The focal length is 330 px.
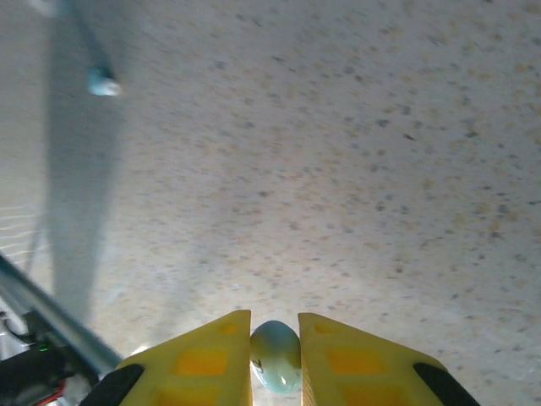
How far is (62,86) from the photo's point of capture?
0.302 metres

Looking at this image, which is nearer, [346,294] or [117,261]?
[346,294]

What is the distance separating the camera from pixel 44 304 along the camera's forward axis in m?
0.438

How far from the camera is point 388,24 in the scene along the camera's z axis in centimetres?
12.5

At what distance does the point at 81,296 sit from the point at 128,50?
0.261m

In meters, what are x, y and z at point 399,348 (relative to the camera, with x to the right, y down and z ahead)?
(0.027, 0.030, 0.069)

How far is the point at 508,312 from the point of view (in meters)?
0.116

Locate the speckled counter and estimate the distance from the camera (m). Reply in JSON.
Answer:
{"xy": [338, 168], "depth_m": 0.147}

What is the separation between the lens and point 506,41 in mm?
105

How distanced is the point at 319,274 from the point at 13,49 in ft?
1.363

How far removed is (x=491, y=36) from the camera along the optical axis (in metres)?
0.107

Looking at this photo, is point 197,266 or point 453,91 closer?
point 453,91

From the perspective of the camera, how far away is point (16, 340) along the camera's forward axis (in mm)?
502

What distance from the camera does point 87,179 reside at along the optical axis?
30.0cm

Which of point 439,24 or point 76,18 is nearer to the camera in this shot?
point 439,24

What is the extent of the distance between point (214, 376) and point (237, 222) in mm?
133

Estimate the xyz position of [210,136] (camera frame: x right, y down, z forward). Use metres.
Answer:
(-0.036, -0.041, 0.193)

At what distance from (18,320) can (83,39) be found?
45.1 cm
